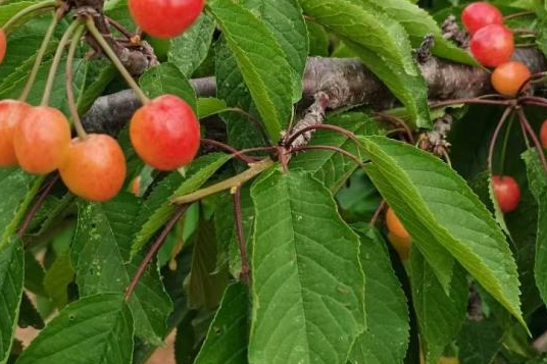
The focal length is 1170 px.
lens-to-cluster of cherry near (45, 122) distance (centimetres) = 29.9
